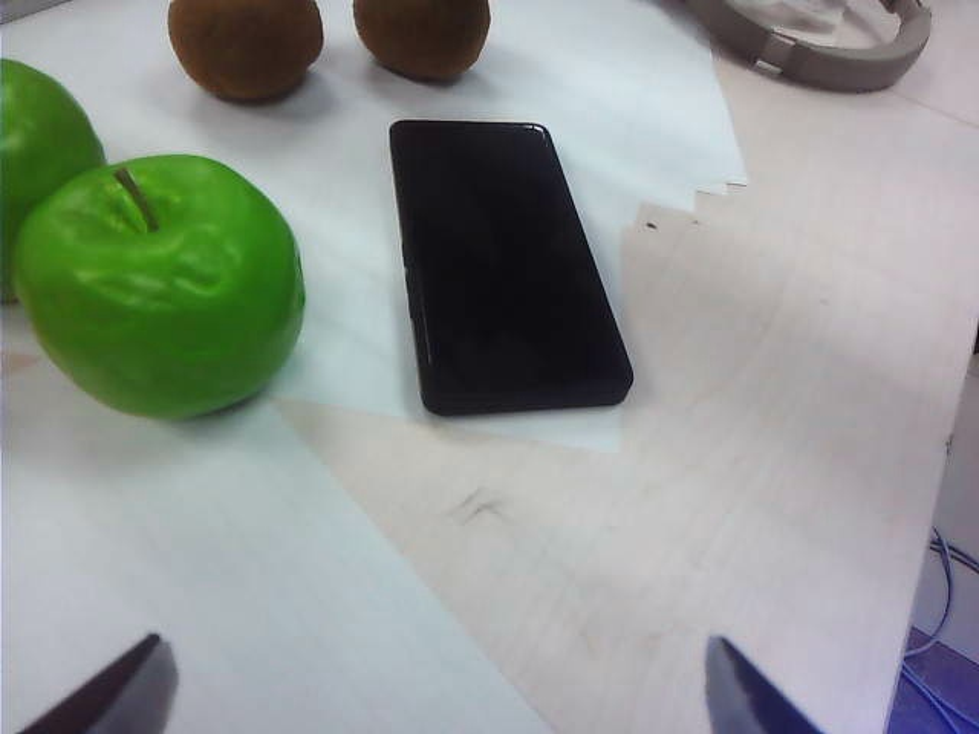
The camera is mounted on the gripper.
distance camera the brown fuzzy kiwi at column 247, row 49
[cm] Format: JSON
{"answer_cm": 31.3}
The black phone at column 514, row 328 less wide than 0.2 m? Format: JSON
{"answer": true}
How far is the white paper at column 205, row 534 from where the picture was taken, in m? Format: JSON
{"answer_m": 0.212}
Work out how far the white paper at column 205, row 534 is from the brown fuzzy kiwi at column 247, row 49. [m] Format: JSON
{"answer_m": 0.220}
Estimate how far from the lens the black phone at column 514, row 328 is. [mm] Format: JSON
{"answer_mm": 266}
